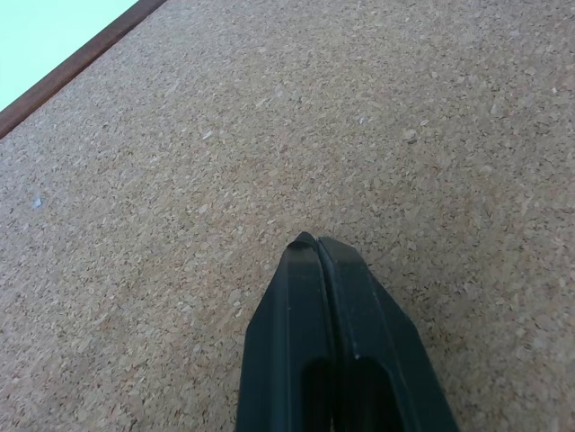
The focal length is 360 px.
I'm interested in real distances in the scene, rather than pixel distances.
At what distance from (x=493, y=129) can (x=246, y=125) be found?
0.089 metres

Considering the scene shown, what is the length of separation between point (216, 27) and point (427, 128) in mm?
130

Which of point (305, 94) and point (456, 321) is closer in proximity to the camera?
point (456, 321)

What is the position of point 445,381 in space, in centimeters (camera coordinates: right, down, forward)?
(3.8, 3.9, 8.3)

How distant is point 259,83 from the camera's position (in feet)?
0.511

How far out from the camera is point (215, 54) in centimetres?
17.6

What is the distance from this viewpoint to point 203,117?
0.501ft

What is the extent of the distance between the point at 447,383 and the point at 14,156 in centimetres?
20.7

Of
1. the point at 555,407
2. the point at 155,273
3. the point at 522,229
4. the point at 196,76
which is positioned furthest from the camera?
the point at 196,76

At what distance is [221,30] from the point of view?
0.186 m

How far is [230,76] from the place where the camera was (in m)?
0.163

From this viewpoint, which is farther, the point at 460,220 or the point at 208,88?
the point at 208,88

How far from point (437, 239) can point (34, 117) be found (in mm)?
207

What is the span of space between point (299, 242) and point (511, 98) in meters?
0.090

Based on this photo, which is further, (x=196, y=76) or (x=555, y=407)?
(x=196, y=76)

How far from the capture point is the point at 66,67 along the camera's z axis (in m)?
0.204

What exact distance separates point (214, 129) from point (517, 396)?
0.132 meters

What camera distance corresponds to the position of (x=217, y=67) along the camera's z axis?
17.0 centimetres

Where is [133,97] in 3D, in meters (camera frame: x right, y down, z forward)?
(-0.076, -0.059, 0.174)

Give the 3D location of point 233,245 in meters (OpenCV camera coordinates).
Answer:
(-0.017, 0.009, 0.116)

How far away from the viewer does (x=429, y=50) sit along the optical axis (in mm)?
141

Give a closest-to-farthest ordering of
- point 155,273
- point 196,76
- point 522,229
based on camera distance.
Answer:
point 522,229 < point 155,273 < point 196,76

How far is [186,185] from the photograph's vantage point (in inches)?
5.30
